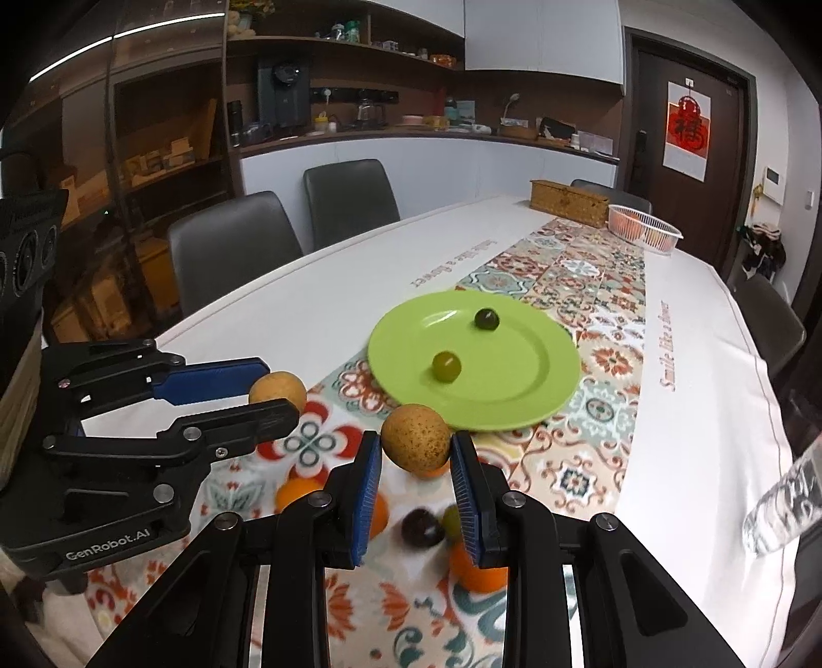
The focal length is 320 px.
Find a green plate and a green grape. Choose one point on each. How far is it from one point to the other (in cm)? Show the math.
Green plate: at (540, 381), depth ~ 29.2 cm
Green grape: at (446, 366), depth ~ 28.7 cm
Offset across the image ~ 9.5 cm
Depth offset = 29.2 - 28.7 = 0.5 cm
Total distance = sqrt(offset across the image**2 + depth offset**2) = sqrt(9.5**2 + 0.5**2) = 9.5 cm
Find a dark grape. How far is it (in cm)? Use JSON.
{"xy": [486, 319], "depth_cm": 35.4}
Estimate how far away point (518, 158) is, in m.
1.619
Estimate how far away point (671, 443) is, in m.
0.230
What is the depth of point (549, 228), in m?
0.744
